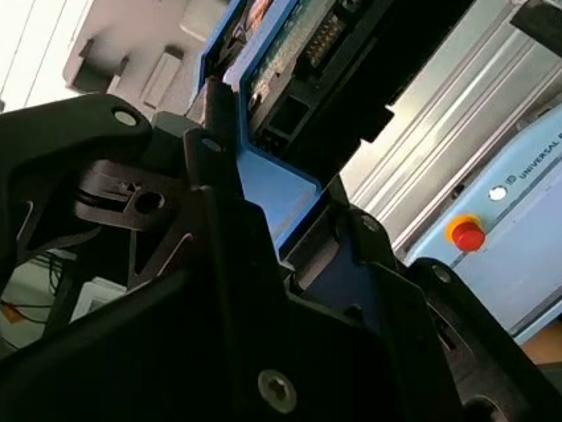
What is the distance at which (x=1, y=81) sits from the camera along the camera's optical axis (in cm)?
44.9

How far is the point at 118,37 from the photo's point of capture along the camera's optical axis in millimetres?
428

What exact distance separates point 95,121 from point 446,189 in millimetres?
513

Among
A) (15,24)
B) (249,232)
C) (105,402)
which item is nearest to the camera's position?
(105,402)

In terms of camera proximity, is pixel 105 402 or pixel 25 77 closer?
pixel 105 402

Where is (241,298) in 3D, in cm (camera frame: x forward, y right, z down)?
(8.1, -0.6, 1.3)

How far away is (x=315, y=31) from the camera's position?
12.6 centimetres

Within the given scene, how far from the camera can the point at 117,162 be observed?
0.10 m

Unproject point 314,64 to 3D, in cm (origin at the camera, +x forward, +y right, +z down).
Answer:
(12.9, 0.8, -3.6)

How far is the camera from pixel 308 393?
0.07 m

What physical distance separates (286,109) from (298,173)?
17mm

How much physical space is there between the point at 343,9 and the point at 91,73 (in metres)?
0.37

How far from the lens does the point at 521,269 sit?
602mm

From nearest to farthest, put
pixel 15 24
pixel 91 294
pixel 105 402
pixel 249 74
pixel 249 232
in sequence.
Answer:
1. pixel 105 402
2. pixel 249 232
3. pixel 249 74
4. pixel 15 24
5. pixel 91 294

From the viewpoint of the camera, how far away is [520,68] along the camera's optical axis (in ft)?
1.62

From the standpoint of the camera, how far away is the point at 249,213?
9.9 cm

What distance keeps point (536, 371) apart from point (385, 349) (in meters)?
0.04

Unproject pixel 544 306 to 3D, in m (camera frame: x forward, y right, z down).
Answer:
(0.648, 0.303, 0.109)

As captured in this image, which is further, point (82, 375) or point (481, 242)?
point (481, 242)

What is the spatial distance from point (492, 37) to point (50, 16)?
387mm

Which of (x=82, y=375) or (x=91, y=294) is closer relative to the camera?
(x=82, y=375)

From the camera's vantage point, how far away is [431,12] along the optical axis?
121mm

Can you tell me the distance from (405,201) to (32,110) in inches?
20.10
